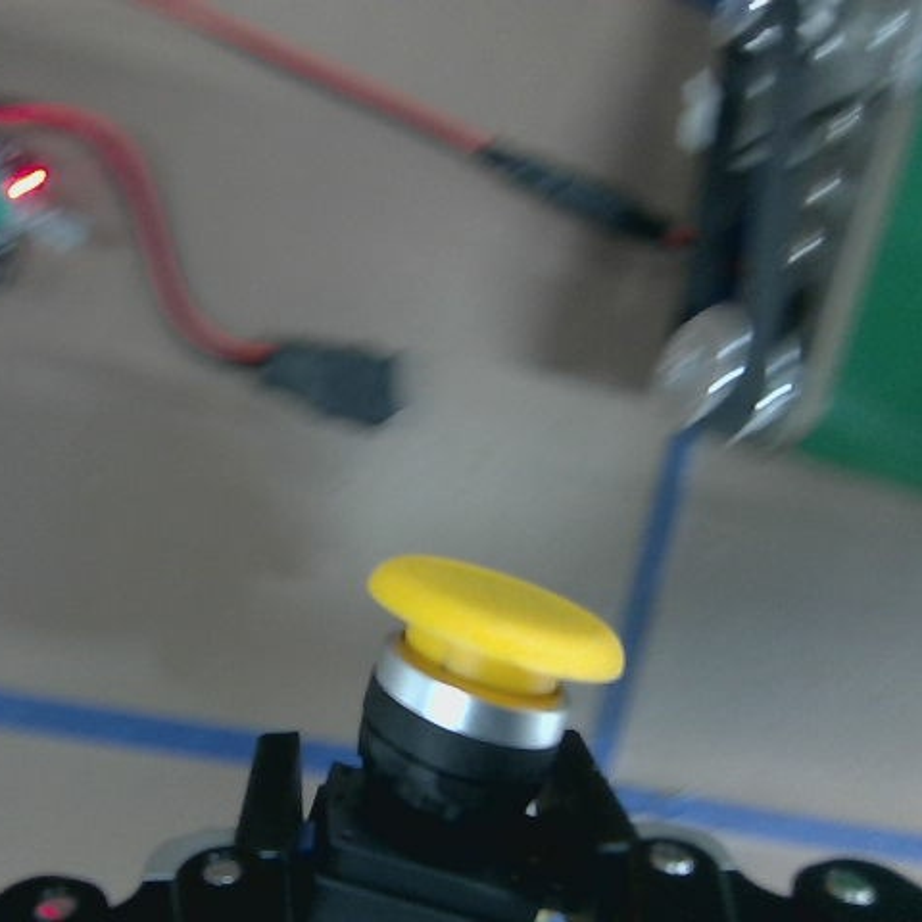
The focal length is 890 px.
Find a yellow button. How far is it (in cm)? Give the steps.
Position in the image: (481, 623)
Edges: (369, 588), (620, 672)
Span in the image = √((620 - 369)² + (672 - 588)²) = 265 px
Real span ≈ 4.1 cm
Distance from the camera = focal length × real span / span in the image = 890 × 4.1 / 265 = 13.8 cm
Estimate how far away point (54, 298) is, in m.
0.236
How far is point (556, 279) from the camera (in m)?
0.263
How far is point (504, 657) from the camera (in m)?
0.129
